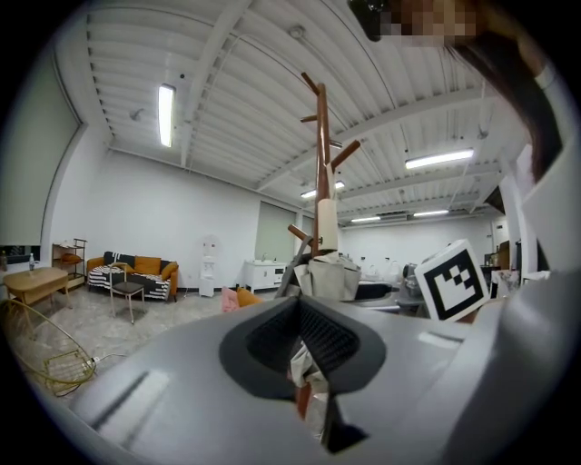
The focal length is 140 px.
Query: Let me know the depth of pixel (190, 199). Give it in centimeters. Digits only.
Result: 254.2
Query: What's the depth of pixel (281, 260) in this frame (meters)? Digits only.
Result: 4.188
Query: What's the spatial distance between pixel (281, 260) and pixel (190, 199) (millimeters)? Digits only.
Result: 2995
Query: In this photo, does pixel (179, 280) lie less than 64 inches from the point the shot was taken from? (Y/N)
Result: N
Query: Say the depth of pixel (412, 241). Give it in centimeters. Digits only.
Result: 388.0
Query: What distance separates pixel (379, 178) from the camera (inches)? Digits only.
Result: 107.1
